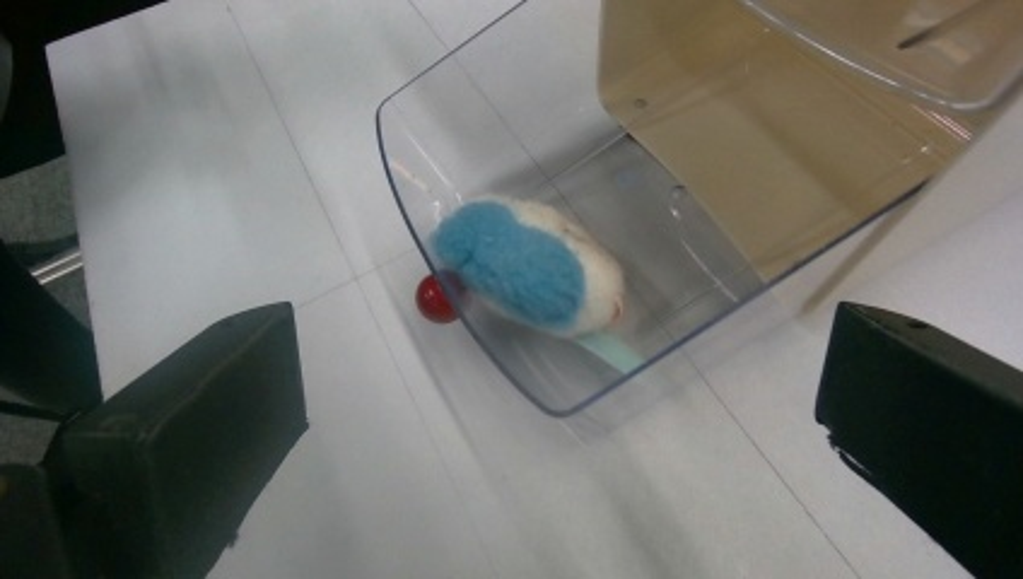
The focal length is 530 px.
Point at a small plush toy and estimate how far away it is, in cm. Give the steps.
Location: (524, 256)
Endpoints: (460, 210), (610, 323)
Apparent size = sqrt((610 - 460)**2 + (323 - 210)**2) = 188 px
Actual size ~ 5.8 cm
Depth = focal length * actual size / apparent size = 530 * 5.8 / 188 = 16.4 cm
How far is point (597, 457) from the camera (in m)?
0.17
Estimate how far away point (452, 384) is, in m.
0.19
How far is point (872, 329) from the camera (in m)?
0.08
